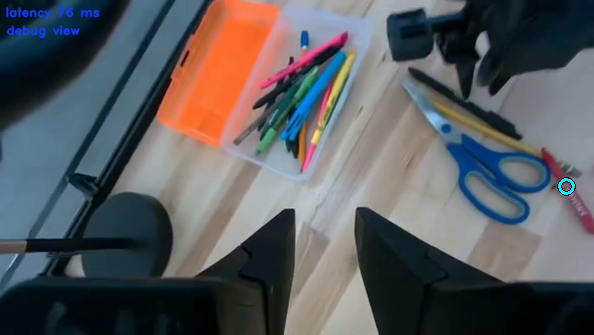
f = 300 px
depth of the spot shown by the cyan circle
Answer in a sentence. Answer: It's 28.7cm away.
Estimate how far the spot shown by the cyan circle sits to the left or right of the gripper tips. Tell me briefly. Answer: 24.8cm to the right or so.
